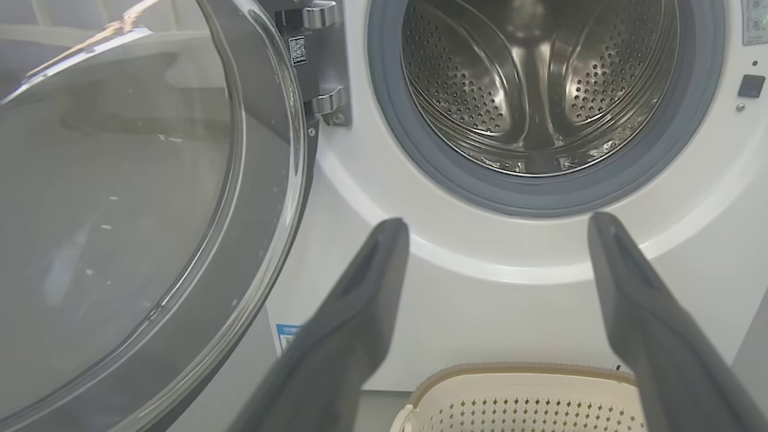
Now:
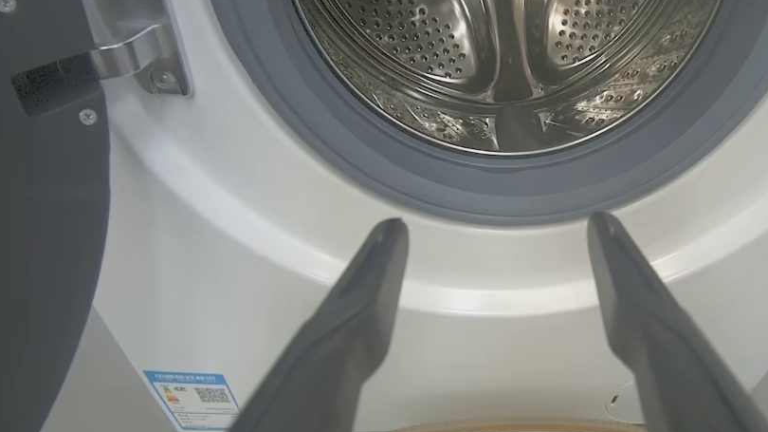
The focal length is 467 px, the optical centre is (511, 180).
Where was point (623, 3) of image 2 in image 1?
[623, 74]
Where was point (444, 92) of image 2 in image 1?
[485, 143]
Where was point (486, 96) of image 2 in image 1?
[518, 146]
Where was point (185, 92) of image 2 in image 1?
[348, 125]
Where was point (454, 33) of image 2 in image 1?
[495, 98]
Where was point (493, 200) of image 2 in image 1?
[525, 199]
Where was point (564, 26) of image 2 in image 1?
[578, 92]
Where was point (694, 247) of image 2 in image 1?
[665, 236]
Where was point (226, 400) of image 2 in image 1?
hidden
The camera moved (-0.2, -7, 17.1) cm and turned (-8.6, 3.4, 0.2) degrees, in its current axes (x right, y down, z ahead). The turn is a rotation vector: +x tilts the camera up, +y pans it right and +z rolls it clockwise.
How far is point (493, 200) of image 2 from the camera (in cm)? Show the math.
In image 1: (525, 199)
Lens distortion: small
Without the rotation = (525, 199) rotated by (8.6, -3.4, -0.2) degrees = (497, 129)
Disparity in y = 129 - 200 = -71 px
Pixels from centre = 129 - 180 = -51 px
Depth = (focal length · move down - pixels from centre · move ahead) / disparity = (467 · (-7) - (-51) · 17.1) / (-71) = (-3269 - (-872.1)) / (-71) = -2396.9 / (-71) = 33.8 cm
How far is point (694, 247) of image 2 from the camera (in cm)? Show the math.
In image 1: (665, 236)
Lens distortion: small
Without the rotation = (665, 236) rotated by (8.6, -3.4, -0.2) degrees = (634, 165)
Disparity in y = 165 - 247 = -82 px
Pixels from centre = 165 - 180 = -15 px
Depth = (focal length · move down - pixels from centre · move ahead) / disparity = (467 · (-7) - (-15) · 17.1) / (-82) = (-3269 - (-256.5)) / (-82) = -3012.5 / (-82) = 36.7 cm
